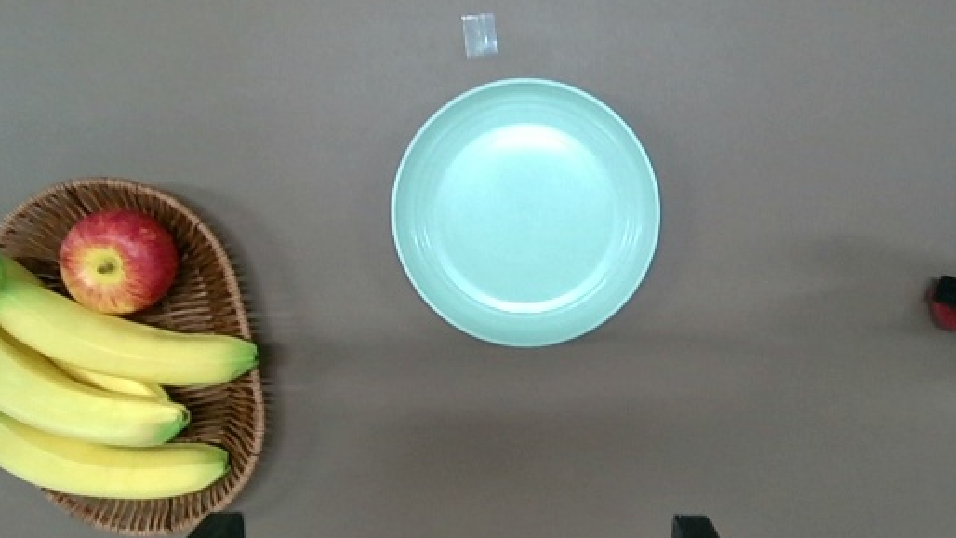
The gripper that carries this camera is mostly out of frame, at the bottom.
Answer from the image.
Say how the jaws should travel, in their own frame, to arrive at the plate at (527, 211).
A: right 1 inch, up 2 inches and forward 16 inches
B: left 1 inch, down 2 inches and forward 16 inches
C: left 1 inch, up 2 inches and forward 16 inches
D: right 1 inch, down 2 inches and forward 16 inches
A: right 1 inch, up 2 inches and forward 16 inches
